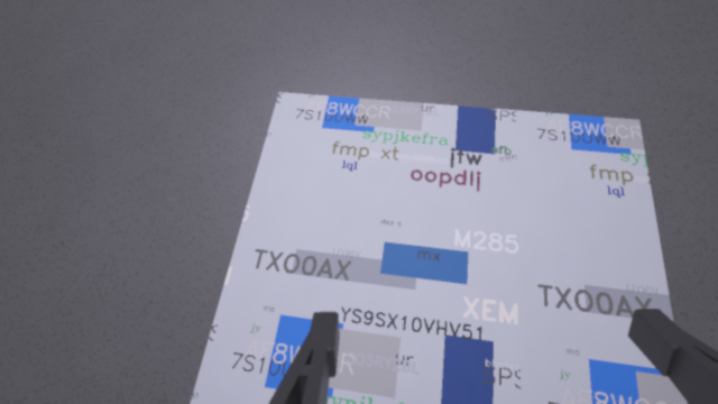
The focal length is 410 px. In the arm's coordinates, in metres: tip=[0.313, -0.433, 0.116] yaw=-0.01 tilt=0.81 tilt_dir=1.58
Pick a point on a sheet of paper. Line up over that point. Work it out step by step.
Sheet of paper: pixel (443, 257)
Going straight down, the gripper lands at: (442, 351)
Gap right in the image ≈ 0.005 m
Gap up in the image ≈ 0.043 m
Image right, in the arm's axes = (cos(yaw), sin(yaw)) = (cos(-0.01), sin(-0.01)) = (1.000, -0.010)
Image up, in the arm's axes = (-sin(yaw), cos(yaw)) = (0.010, 1.000)
Move = gap right × image right + gap up × image up = 0.005 × (1.000, -0.010) + 0.043 × (0.010, 1.000) = (0.005, 0.043) m
Target = tip + move = (0.313, -0.433) + (0.005, 0.043) = (0.318, -0.390) m
Distance to move = √(0.005² + 0.043²) = 0.043 m
Lined up already (within 0.02 m)? 0.043 ≥ 0.02, so no
